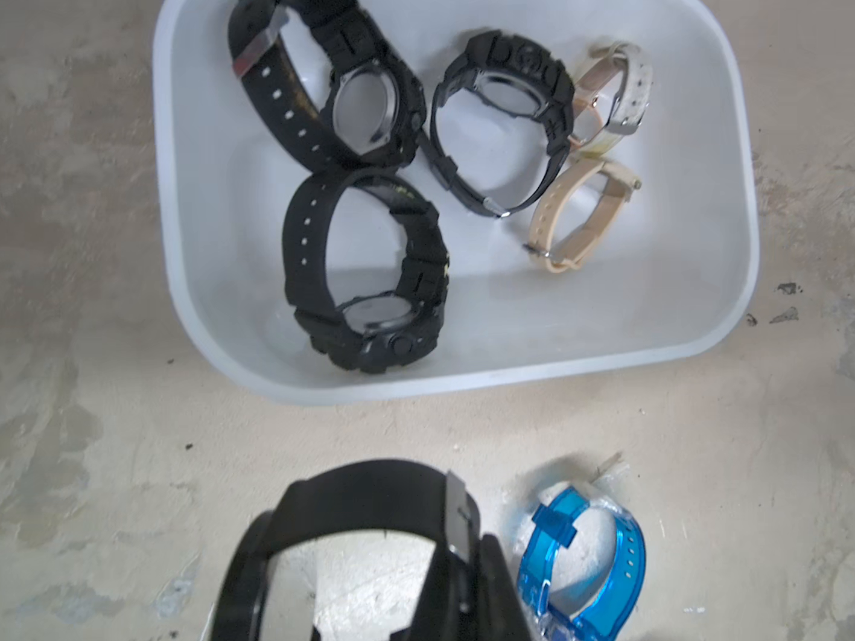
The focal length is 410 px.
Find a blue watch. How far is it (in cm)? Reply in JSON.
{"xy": [578, 638], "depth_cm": 19.1}
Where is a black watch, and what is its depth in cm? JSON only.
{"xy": [506, 67], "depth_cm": 18.2}
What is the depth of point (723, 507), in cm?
24.9
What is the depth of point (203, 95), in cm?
15.5
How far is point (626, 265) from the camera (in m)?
0.241
